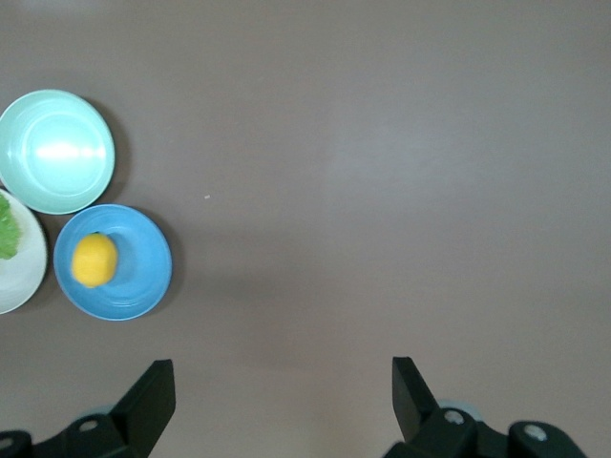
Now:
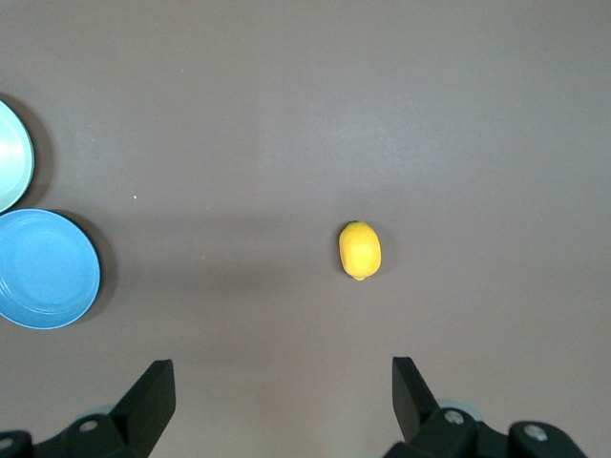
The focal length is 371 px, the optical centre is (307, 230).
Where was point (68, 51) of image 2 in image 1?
[153, 58]
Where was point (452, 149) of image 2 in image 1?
[515, 161]
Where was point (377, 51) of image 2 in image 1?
[446, 66]
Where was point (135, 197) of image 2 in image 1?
[206, 197]
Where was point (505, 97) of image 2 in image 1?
[568, 113]
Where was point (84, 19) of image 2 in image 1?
[171, 30]
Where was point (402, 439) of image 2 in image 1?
on the gripper
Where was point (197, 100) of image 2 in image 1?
[271, 108]
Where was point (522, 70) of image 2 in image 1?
[587, 87]
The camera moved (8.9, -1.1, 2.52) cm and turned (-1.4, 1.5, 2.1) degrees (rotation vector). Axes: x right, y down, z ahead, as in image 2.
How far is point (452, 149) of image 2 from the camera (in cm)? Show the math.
Match in image 1: (515, 161)
Lens distortion: small
With the camera's turn undone = (515, 161) rotated by (1.4, -1.5, -2.1) degrees = (501, 145)
Shift in x = 501 − 452 = 49 px
Pixels from centre = 501 − 307 = 194 px
Depth = (focal length × move right − pixels from centre × move ahead) ÷ shift = (371 × 8.9 − 194 × 2.52) ÷ 49 = (3301.9 − 488.88) ÷ 49 = 2813.02 ÷ 49 = 57.4 cm
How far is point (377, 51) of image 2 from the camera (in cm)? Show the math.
Match in image 1: (446, 66)
Lens distortion: small
With the camera's turn undone = (446, 66) rotated by (1.4, -1.5, -2.1) degrees = (430, 52)
Shift in x = 430 − 377 = 53 px
Pixels from centre = 430 − 307 = 123 px
Depth = (focal length × move right − pixels from centre × move ahead) ÷ shift = (371 × 8.9 − 123 × 2.52) ÷ 53 = (3301.9 − 309.96) ÷ 53 = 2991.94 ÷ 53 = 56.5 cm
